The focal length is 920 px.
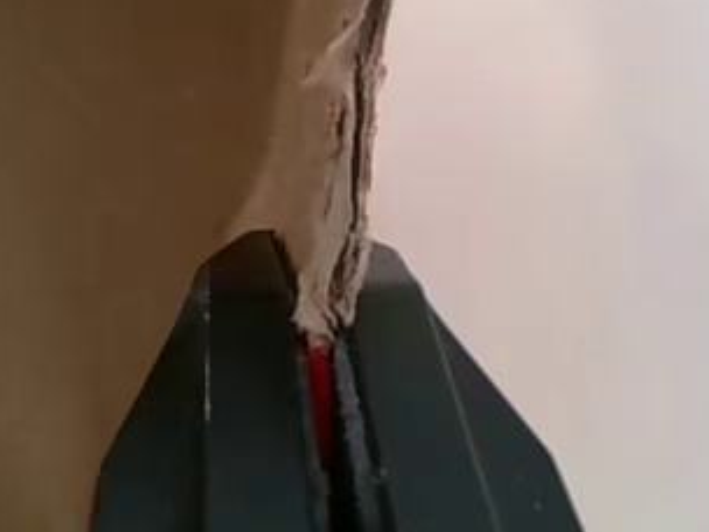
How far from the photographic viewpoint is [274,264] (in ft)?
0.25

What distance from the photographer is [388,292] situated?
72mm

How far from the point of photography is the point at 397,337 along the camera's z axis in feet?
0.23

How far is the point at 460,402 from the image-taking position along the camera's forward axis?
66 mm

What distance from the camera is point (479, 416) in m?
0.07

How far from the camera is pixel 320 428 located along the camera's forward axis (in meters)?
0.07

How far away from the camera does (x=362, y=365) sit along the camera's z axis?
6.6cm

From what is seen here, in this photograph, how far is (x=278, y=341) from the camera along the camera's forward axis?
6.8 centimetres

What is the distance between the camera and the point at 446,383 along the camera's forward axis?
67 millimetres
